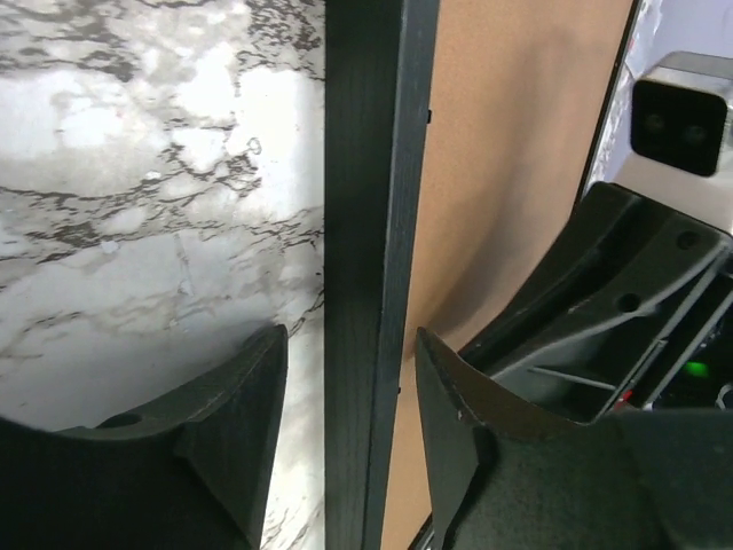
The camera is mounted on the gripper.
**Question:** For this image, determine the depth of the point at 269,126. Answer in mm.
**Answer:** 119 mm from the camera.

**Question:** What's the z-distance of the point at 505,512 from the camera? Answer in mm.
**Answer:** Somewhere near 57 mm.

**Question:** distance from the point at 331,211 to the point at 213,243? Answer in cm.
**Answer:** approx 4.4 cm

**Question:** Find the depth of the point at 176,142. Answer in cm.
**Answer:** Estimated at 9.9 cm.

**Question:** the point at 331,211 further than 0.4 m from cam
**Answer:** No

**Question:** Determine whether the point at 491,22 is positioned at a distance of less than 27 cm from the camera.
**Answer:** Yes

